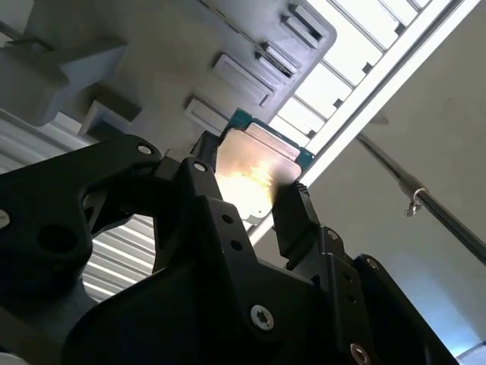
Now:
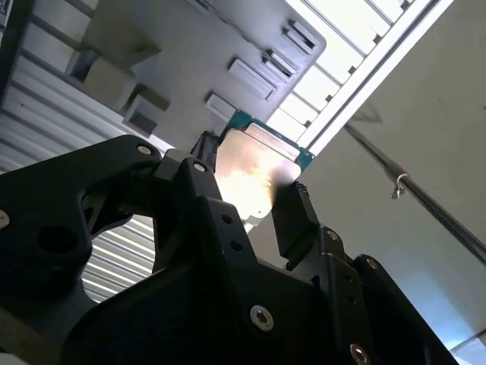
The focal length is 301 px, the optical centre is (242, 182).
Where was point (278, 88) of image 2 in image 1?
[275, 91]
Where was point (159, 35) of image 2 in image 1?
[124, 24]
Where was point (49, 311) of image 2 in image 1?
on the gripper
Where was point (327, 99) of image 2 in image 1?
[336, 105]
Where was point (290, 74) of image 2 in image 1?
[290, 74]
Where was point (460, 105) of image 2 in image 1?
[472, 105]
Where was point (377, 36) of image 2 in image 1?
[401, 25]
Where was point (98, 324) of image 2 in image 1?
on the gripper
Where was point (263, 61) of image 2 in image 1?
[257, 58]
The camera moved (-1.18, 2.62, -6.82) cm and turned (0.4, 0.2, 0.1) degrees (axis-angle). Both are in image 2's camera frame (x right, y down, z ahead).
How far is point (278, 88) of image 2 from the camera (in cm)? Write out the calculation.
Match in image 1: (275, 91)
Lens distortion: small
Without the rotation = (275, 91) rotated by (-0.4, -0.2, -0.1) degrees = (274, 93)
Parallax in y = 93 - 88 = 5 px, too small to triangulate
Depth by eye: about 34.8 cm
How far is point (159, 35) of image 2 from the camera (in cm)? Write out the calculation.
Match in image 1: (124, 24)
Lens distortion: small
Without the rotation = (124, 24) rotated by (-0.4, -0.2, -0.1) degrees = (123, 27)
Parallax in x = 123 - 159 = -36 px
Pixels from centre = 123 - 242 = -119 px
Depth = (focal length * move right - pixels from centre * move ahead) / parallax = (301 * (-1.18) - (-119) * (-6.82)) / (-36) = (-355.18 - 811.58) / (-36) = -1166.76 / (-36) = 32.4 cm
